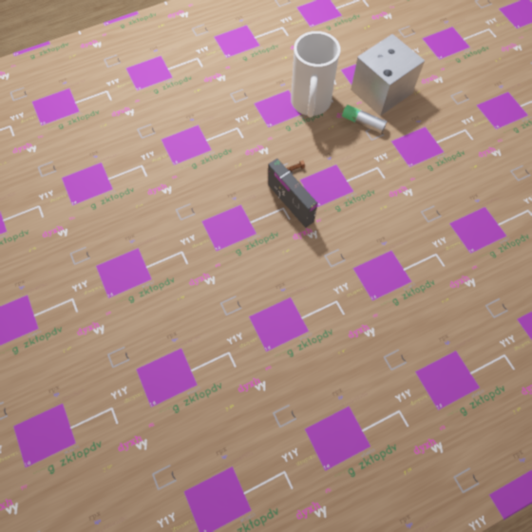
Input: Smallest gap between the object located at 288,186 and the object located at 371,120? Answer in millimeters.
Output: About 157 millimetres.
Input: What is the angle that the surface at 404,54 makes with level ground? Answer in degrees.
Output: About 0 deg.
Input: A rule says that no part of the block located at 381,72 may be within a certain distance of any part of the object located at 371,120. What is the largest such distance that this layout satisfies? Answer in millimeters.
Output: About 16 millimetres.
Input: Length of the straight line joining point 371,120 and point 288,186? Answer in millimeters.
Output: About 203 millimetres.
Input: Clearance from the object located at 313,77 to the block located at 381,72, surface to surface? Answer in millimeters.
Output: About 36 millimetres.
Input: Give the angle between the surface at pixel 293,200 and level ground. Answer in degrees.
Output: About 89 deg.
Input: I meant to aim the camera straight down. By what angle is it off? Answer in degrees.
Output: About 23 deg.
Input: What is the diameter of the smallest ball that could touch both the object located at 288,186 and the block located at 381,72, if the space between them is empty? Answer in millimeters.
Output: About 209 millimetres.
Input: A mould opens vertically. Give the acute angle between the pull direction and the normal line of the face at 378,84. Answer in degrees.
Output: About 90 deg.
